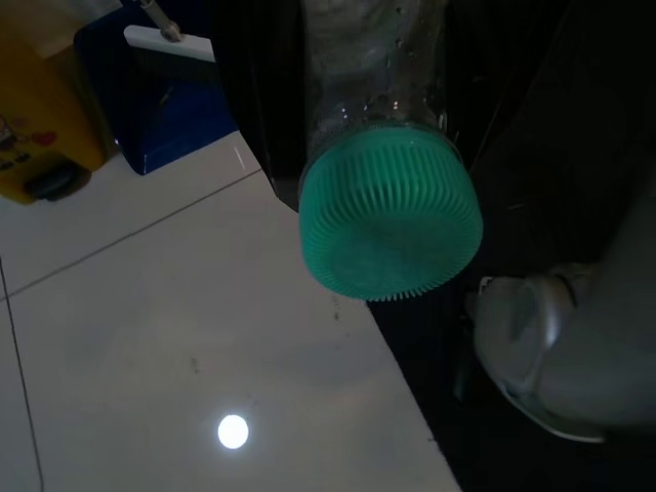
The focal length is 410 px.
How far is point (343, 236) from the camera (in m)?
0.066
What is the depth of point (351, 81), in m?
0.070
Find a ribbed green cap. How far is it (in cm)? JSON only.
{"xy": [393, 224], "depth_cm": 6.4}
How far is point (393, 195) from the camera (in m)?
0.060
